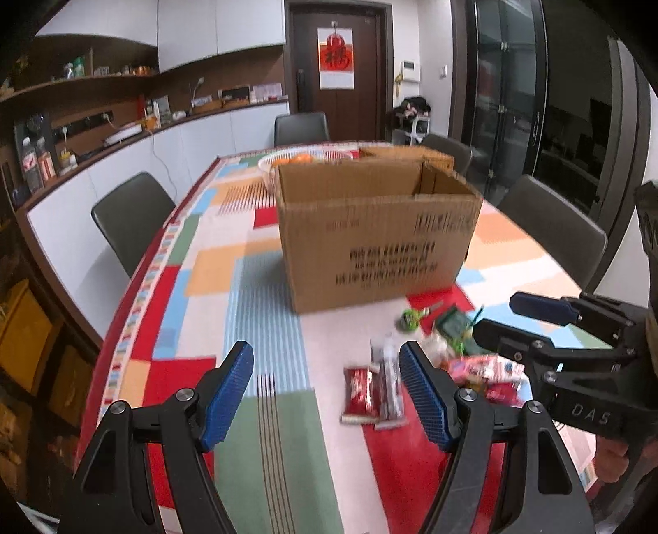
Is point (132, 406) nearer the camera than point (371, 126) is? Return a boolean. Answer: true
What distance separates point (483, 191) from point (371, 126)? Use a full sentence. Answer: The actual distance between point (483, 191) and point (371, 126) is close to 1.324 metres.
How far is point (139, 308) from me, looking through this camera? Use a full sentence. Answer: The estimated depth of point (139, 308) from the camera is 0.327 metres.
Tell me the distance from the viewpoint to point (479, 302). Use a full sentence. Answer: The image puts point (479, 302) at a depth of 0.322 metres.
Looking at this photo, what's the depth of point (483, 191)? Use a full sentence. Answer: The image puts point (483, 191) at a depth of 1.565 metres.
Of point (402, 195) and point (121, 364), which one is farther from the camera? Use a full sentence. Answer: Checking point (121, 364) against point (402, 195), the farther from the camera turns out to be point (402, 195).
